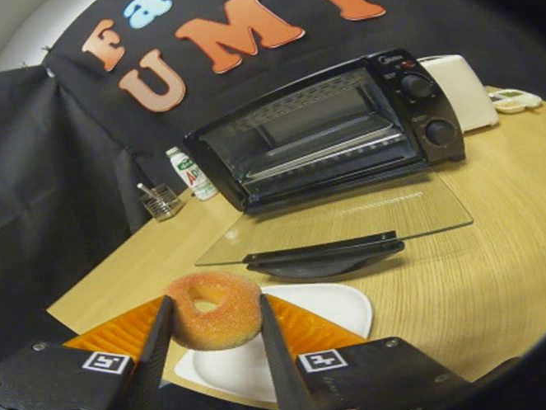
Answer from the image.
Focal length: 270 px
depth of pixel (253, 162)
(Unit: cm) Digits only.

49.7

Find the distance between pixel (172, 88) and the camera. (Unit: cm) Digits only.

89.5

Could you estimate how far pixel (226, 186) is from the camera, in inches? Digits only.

17.4

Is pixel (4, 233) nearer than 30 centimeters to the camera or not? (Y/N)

N

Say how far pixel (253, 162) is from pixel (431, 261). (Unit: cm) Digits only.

37.8

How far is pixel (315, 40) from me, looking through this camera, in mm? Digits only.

681

